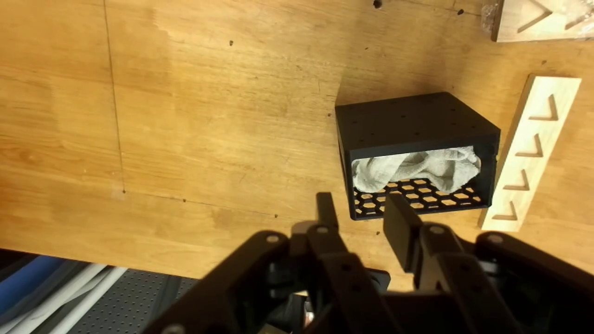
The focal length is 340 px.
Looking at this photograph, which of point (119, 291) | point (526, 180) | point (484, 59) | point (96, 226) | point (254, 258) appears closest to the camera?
point (254, 258)

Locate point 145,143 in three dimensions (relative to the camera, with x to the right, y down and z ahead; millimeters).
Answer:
(-201, -34, 450)

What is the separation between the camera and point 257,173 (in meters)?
0.47

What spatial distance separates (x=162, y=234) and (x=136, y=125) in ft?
0.57

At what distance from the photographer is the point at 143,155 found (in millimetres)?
458

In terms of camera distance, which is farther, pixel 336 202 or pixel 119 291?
pixel 119 291

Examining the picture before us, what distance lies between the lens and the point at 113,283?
980mm

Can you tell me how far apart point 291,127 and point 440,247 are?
13.08 inches

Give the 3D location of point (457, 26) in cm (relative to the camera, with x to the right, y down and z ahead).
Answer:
(17.4, -15.7, 37.4)

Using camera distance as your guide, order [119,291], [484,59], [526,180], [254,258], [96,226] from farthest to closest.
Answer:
[119,291]
[96,226]
[526,180]
[484,59]
[254,258]

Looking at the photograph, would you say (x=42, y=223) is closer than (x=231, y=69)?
No

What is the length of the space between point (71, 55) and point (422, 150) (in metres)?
0.41

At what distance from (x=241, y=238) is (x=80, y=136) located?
0.847 ft

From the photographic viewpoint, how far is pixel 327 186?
47.1cm

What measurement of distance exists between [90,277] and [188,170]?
0.61 meters

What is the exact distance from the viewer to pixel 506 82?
1.315 ft

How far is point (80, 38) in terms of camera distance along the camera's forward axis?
1.287 feet

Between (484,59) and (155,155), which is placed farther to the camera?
(155,155)

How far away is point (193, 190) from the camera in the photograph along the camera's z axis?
480 mm

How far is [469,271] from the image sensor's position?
9.6cm

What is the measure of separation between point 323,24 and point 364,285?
34.6 cm

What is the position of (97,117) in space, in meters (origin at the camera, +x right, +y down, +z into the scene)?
(-0.257, -0.066, 0.435)

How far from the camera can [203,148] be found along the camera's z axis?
450mm
